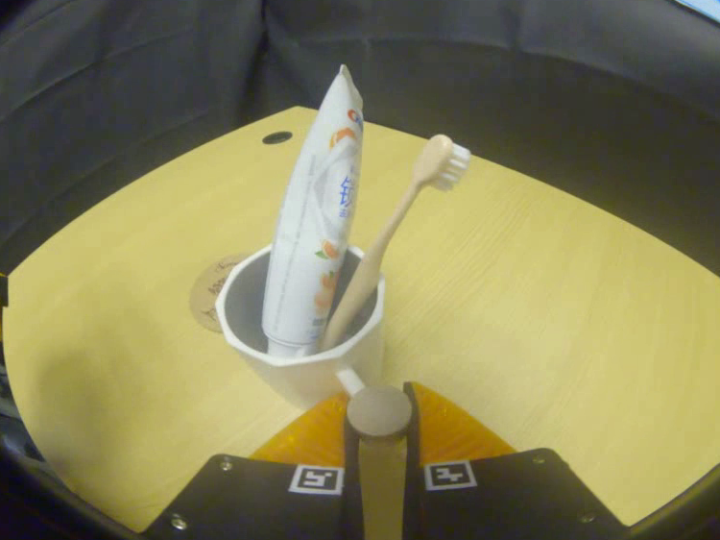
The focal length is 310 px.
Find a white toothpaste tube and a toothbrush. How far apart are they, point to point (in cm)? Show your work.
White toothpaste tube: pixel (324, 184), depth ≈ 11.3 cm
Toothbrush: pixel (443, 159), depth ≈ 10.7 cm
Difference across the image ≈ 4.6 cm
Depth difference = 11.3 - 10.7 = 0.6 cm
Total distance = √(difference across the image² + depth difference²) = √(4.6² + 0.6²) = 4.6 cm
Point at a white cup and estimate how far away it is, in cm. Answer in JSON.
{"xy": [302, 377], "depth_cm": 12.1}
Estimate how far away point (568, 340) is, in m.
0.220
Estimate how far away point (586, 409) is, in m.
0.168
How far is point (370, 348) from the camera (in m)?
0.132
